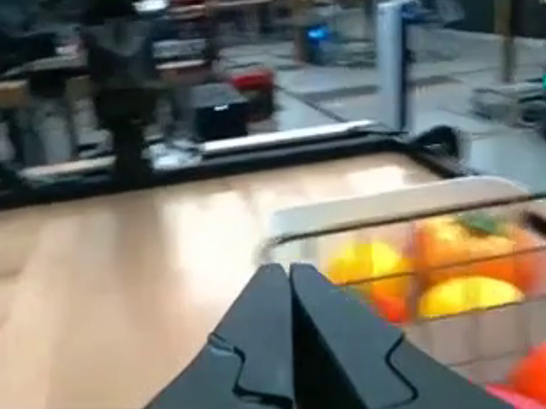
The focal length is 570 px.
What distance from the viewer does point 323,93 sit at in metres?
4.160

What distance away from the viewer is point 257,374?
0.065 m

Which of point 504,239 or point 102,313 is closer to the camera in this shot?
point 504,239

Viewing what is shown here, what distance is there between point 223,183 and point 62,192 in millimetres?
220

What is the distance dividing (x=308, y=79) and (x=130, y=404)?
4357mm

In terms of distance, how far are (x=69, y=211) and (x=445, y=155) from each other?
0.487 m

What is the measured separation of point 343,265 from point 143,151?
0.424m

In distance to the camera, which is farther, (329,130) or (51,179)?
(329,130)

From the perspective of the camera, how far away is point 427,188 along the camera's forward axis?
454 millimetres

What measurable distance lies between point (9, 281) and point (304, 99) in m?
3.631

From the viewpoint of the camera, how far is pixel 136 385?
36.4 centimetres

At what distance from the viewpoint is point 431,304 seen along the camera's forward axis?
0.362 metres

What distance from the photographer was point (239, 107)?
8.582 ft

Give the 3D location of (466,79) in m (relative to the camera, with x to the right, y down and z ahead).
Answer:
(1.554, -1.014, 4.725)

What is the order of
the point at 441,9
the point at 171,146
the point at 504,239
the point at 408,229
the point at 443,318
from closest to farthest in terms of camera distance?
the point at 443,318, the point at 504,239, the point at 408,229, the point at 171,146, the point at 441,9

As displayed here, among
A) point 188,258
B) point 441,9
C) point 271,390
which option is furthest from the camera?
point 441,9

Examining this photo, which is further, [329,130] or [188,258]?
[329,130]

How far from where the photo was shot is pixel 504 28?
13.056 ft

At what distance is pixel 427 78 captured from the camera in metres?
4.932

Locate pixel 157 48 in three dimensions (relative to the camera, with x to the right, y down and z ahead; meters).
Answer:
(-0.118, -0.158, 0.566)

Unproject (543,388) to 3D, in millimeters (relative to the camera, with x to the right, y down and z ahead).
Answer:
(124, 85, 272)

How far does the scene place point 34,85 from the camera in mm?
563

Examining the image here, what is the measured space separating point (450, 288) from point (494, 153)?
3.272 metres
